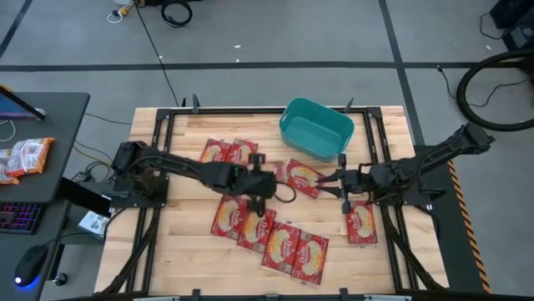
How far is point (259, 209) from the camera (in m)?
0.812
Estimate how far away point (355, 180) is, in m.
0.737
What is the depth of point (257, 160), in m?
0.811
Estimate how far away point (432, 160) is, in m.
0.759
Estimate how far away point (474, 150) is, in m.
0.758
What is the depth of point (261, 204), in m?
0.813
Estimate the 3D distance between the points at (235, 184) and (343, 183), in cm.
34.1
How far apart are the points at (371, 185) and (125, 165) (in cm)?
67.6
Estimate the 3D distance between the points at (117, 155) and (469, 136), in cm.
98.6
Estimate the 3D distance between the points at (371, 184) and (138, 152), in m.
0.657
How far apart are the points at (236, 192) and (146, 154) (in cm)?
23.8
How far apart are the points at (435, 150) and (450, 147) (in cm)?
4.0
